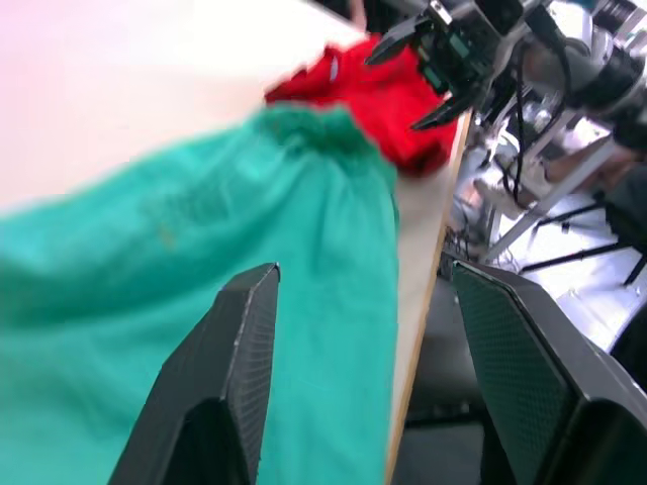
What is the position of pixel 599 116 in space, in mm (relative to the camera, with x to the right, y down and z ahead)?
(268, -122, 383)

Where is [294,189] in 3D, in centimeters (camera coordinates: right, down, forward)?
(-2.3, -4.1, 31.1)

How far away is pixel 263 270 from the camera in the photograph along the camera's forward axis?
0.089 m

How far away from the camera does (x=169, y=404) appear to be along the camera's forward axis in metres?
0.057

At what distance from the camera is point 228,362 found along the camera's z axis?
6.1 centimetres

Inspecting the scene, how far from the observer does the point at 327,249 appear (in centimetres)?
28.1

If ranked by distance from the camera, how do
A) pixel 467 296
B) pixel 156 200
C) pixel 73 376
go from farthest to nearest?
pixel 156 200
pixel 73 376
pixel 467 296

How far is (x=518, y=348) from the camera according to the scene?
6.9 cm

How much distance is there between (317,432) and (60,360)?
0.123 metres

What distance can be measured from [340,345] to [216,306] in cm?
16.6

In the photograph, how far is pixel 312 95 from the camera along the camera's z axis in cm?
41.7

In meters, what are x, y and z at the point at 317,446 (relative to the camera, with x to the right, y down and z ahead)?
(-0.003, 0.097, 0.188)

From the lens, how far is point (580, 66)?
1.136 feet

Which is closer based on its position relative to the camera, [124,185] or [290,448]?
[290,448]

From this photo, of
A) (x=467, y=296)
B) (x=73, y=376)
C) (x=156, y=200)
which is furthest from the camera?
(x=156, y=200)

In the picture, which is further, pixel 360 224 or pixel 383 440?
pixel 360 224

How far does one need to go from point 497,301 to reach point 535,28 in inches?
13.81

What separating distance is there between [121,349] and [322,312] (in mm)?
110

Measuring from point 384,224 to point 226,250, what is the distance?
0.434ft

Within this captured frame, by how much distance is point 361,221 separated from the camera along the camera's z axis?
0.313 meters

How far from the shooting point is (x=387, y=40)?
1.088 ft

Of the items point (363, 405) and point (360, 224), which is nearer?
point (363, 405)

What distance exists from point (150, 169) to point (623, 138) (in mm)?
450
